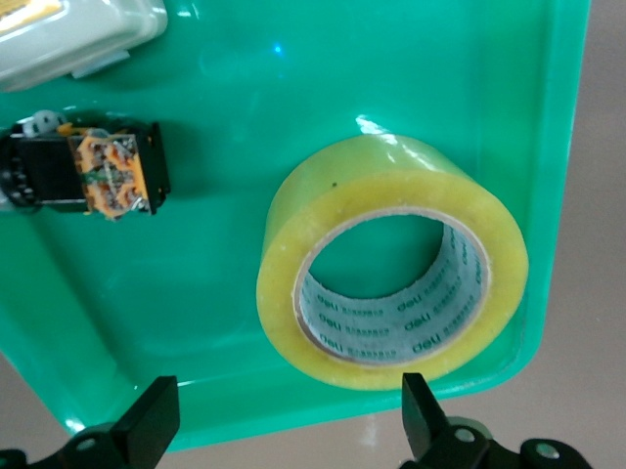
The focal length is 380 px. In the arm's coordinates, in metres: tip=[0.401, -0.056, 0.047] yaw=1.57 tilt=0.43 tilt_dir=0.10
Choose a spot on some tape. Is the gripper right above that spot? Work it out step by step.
Tape: pixel (323, 195)
Where the gripper would land: (292, 367)
Error right in the picture ≈ 0.015 m
Error up in the picture ≈ 0.082 m
Picture right, in the arm's axes = (cos(yaw), sin(yaw)) = (cos(1.57), sin(1.57)) = (0.001, 1.000)
Picture up, in the arm's axes = (-sin(yaw), cos(yaw)) = (-1.000, 0.001)
Move = error right × picture right + error up × picture up = 0.015 × (0.001, 1.000) + 0.082 × (-1.000, 0.001) = (-0.082, 0.015) m
Target = tip + move = (0.401, -0.056) + (-0.082, 0.015) = (0.319, -0.041) m
Distance to move = √((-0.082)² + 0.015²) = 0.083 m
Lined up (within 0.02 m)? 0.083 ≥ 0.02, so no
